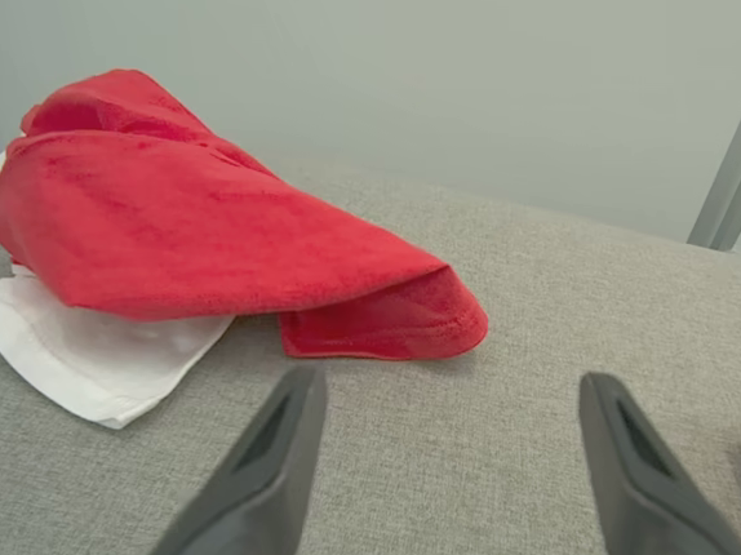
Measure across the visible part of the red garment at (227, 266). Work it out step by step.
True size ~ 16.2 cm
Opposite edges: (22, 137), (372, 357)
Size in the image = sqrt((372 - 22)**2 + (357 - 137)**2) = 413 px
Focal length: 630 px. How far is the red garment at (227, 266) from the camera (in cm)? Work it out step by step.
Depth = focal length * true size / size in the image = 630 * 16.2 / 413 = 24.7 cm
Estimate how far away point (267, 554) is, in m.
0.078
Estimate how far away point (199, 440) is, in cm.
23.0
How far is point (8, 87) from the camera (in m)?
0.766
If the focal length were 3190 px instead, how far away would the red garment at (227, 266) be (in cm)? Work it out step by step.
Depth = focal length * true size / size in the image = 3190 * 16.2 / 413 = 125.1 cm
